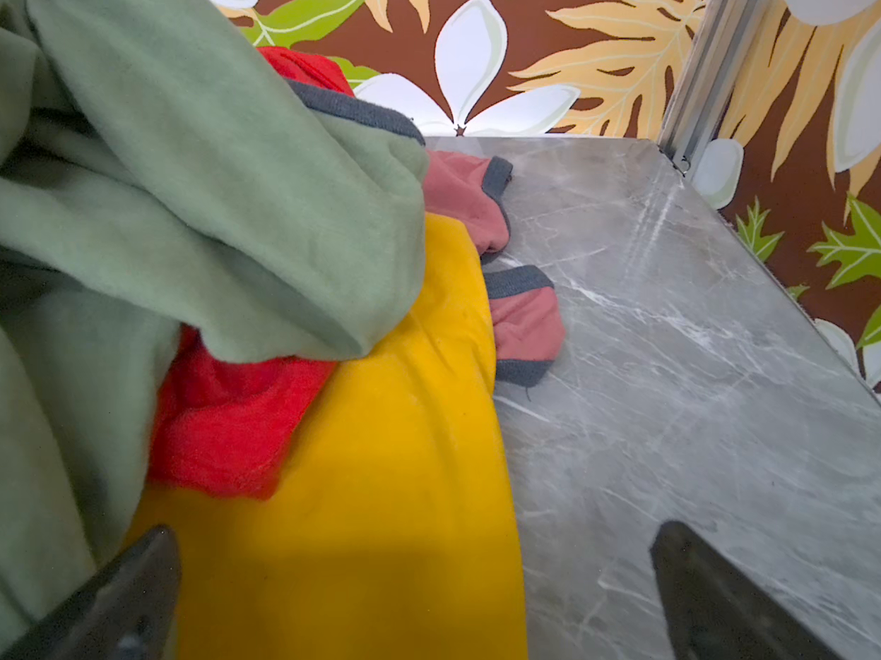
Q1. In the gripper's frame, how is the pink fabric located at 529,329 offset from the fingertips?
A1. The gripper should go 6.1 cm right, 4.2 cm down and 14.3 cm forward.

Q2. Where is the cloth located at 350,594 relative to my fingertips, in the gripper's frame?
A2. Measured from the fingertips in the gripper's own frame, the cloth located at 350,594 lies 1.9 cm left, 6.6 cm down and 3.3 cm forward.

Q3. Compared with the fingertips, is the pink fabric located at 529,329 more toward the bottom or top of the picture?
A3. The pink fabric located at 529,329 is nearer the top of the picture than the fingertips.

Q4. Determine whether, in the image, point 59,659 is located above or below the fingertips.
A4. In the image, point 59,659 is below the fingertips.

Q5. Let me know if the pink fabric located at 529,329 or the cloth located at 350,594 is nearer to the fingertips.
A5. That's the cloth.

